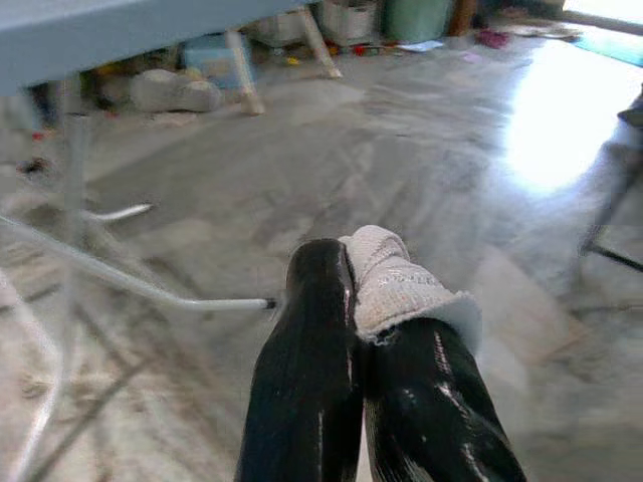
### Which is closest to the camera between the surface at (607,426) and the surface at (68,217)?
surface at (68,217)

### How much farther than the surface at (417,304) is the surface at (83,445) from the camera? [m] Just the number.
0.715

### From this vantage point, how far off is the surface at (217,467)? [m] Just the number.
0.764

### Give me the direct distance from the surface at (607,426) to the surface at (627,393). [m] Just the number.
0.100

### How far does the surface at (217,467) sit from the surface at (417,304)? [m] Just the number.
0.842

